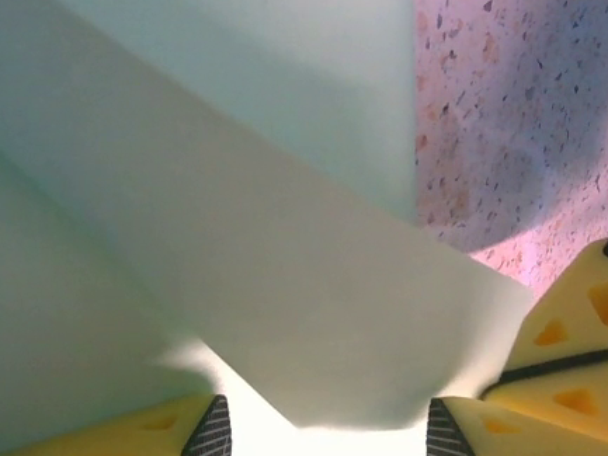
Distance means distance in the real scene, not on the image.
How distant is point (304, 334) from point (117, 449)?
0.030 metres

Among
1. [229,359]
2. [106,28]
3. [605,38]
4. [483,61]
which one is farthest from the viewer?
[605,38]

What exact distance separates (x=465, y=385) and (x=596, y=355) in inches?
0.88

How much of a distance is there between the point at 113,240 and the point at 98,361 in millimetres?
17

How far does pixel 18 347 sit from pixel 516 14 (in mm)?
112

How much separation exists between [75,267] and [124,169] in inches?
0.54

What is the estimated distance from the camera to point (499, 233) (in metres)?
0.146

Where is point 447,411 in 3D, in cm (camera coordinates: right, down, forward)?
(2.1, 2.7, 8.0)

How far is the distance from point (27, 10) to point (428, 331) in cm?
6.9

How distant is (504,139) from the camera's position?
0.430ft

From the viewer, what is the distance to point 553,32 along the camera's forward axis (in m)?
0.130

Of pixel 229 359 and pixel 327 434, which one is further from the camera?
pixel 327 434

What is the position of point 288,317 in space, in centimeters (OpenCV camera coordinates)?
(-0.2, 1.3, 8.3)

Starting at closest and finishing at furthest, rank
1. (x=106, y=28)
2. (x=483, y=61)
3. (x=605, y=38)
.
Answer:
(x=106, y=28) → (x=483, y=61) → (x=605, y=38)

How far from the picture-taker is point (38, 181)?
0.062 metres

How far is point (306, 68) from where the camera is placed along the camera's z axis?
0.269 feet

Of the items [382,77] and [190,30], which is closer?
[190,30]

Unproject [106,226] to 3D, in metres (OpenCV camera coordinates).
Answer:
(-0.025, 0.000, 0.069)

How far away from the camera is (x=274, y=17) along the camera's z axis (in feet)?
0.246

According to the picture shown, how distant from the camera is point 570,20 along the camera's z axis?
13.3 cm

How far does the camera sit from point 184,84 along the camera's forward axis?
70 millimetres

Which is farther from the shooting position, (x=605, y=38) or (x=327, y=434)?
(x=605, y=38)

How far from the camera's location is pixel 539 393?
0.295 feet
